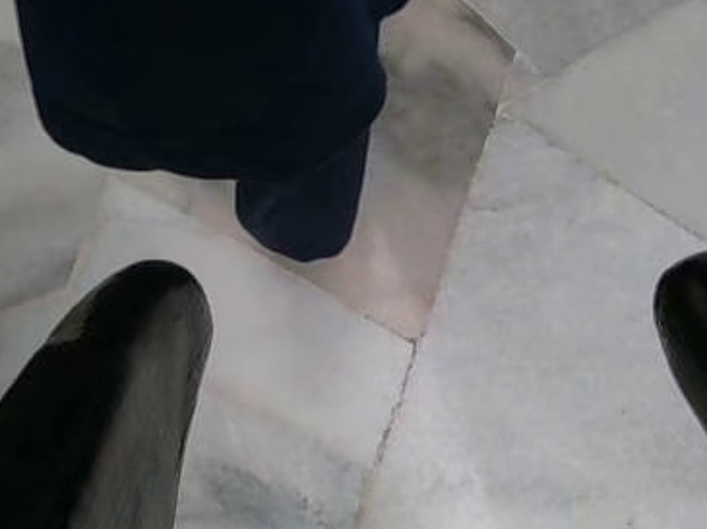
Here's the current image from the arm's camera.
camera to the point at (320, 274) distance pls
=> 0.677m
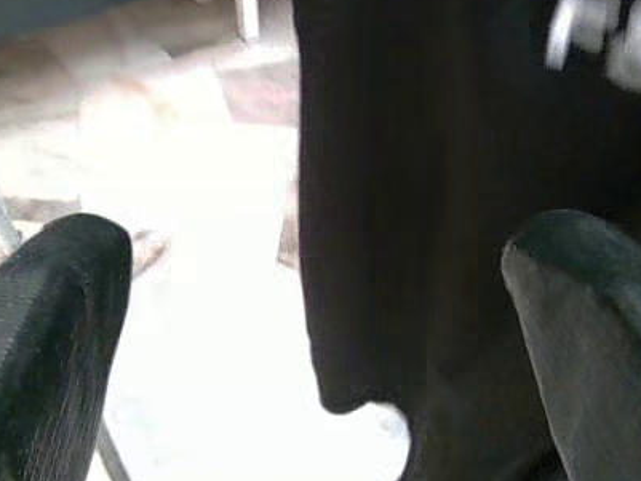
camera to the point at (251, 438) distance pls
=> 0.888m
